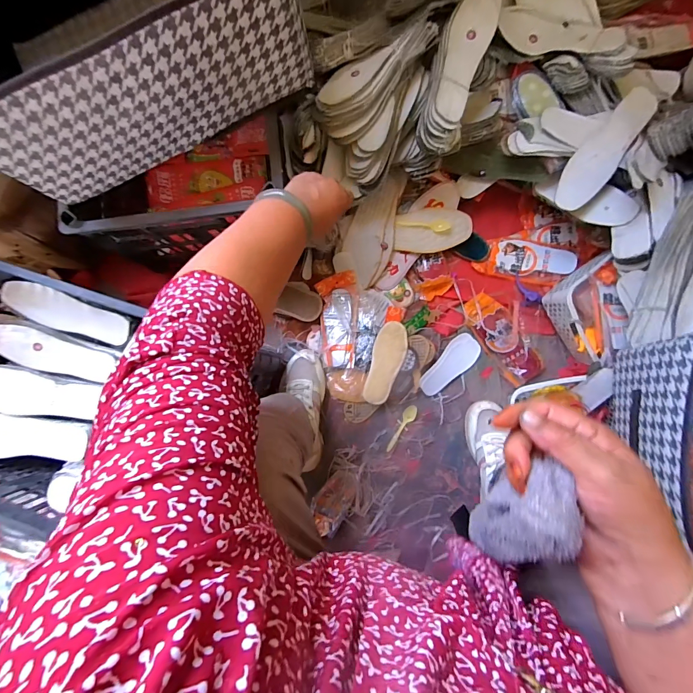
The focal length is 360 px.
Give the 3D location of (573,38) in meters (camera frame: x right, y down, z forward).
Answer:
(0.394, -0.535, 0.631)

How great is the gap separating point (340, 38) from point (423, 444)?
2.394ft

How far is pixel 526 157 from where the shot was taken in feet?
2.17

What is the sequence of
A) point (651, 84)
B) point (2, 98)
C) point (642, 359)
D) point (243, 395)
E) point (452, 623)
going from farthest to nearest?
1. point (651, 84)
2. point (642, 359)
3. point (2, 98)
4. point (243, 395)
5. point (452, 623)

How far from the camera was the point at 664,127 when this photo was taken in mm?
601

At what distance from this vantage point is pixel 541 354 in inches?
29.30

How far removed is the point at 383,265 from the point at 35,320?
2.098 ft

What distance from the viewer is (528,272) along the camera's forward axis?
0.76 meters

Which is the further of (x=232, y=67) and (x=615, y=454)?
(x=232, y=67)

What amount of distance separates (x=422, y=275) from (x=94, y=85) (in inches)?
22.81

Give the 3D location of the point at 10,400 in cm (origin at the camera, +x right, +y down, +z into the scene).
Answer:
(-57.4, 9.2, 62.0)

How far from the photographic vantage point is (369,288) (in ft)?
2.43

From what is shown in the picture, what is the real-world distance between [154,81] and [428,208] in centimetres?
50.7

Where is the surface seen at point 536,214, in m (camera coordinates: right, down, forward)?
(0.405, -0.281, 0.774)

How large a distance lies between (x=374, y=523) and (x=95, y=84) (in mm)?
791

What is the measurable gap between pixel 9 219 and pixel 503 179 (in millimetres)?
881

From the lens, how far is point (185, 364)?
0.779ft

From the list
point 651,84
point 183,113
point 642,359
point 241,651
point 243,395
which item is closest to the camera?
point 241,651

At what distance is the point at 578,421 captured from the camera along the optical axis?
0.25m

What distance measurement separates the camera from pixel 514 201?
768 mm

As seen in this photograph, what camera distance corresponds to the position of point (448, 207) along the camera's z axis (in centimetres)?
73.3

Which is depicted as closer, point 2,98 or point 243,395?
point 243,395
